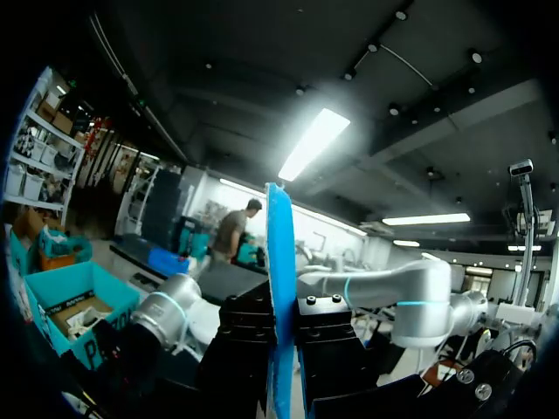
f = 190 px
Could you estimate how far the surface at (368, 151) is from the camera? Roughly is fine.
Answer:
250 cm
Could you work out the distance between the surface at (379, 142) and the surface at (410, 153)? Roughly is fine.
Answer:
68 cm
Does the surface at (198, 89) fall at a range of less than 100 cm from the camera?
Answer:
No
